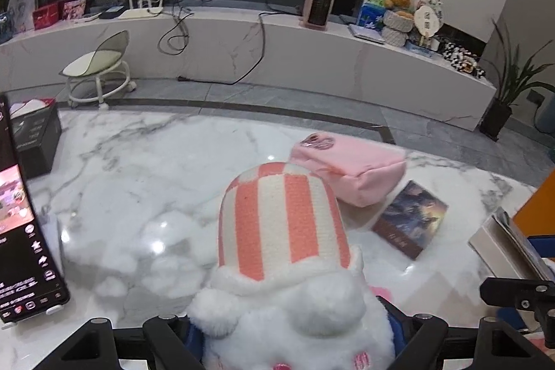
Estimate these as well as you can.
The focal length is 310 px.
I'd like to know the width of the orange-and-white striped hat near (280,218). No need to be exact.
Around 2 inches across.
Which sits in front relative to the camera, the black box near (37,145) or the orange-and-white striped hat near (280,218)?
It's the orange-and-white striped hat.
